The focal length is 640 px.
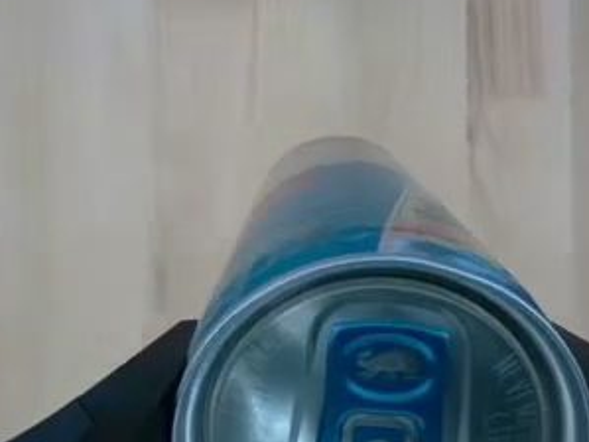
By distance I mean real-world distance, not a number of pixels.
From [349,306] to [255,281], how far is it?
0.011m

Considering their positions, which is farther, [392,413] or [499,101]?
[499,101]

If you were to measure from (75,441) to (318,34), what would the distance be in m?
0.245

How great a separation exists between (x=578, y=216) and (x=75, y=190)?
22.2 centimetres

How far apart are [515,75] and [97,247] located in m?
0.199

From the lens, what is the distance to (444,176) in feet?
0.931

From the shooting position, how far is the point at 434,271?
0.071 meters

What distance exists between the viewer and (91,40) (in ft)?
0.914

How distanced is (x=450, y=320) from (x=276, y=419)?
2.3cm

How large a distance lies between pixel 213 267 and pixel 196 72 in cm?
8.6

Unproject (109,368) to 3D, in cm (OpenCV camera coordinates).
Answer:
(-8.1, 6.4, 27.5)

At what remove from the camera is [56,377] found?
27.4cm

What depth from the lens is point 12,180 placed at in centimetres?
27.6

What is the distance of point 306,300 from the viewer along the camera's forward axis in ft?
0.238

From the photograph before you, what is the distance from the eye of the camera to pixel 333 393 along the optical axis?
72 mm

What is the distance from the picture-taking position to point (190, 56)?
0.919ft

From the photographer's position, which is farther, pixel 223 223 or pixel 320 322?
pixel 223 223

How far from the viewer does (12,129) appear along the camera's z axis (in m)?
0.276

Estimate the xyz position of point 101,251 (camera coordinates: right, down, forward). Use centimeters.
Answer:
(-8.5, 1.3, 27.6)

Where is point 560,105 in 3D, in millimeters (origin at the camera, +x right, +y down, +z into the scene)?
(117, -51, 287)

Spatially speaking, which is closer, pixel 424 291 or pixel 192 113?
pixel 424 291
